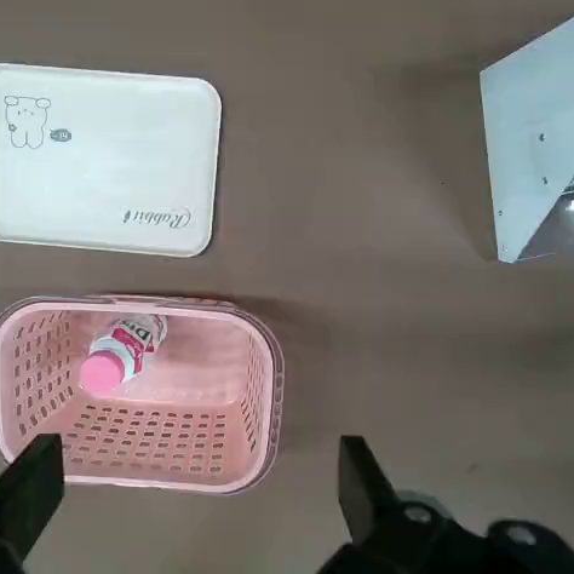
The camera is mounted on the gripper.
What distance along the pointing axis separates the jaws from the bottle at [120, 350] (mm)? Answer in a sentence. Ignoring sideways offset, the bottle at [120, 350] is ahead of the fingertips along the gripper's pointing direction by 297 mm.
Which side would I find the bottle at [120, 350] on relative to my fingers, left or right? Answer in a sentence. Compared with the jaws, the bottle at [120, 350] is off to the left.
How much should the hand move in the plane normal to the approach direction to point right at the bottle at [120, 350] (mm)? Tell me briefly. Go 102 mm to the left and 47 mm down.
